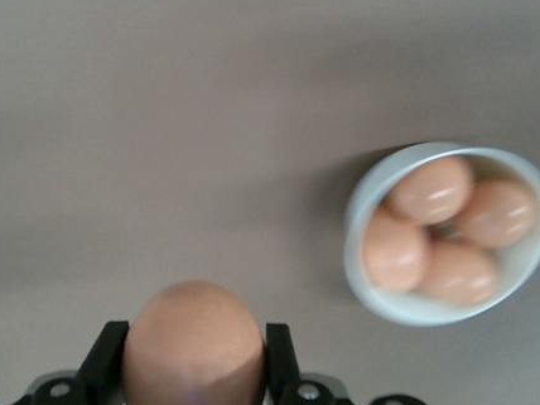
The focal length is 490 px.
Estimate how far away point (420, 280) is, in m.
0.29
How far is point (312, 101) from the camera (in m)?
0.29
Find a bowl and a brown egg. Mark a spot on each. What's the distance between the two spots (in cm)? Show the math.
Bowl: at (519, 259), depth ≈ 29.8 cm
Brown egg: at (434, 192), depth ≈ 27.2 cm
Offset in the image plane ≈ 7.7 cm
Depth offset = 29.8 - 27.2 = 2.6 cm
Straight-line distance = √(offset in the image plane² + depth offset²) = √(7.7² + 2.6²) = 8.1 cm
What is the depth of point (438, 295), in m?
0.30
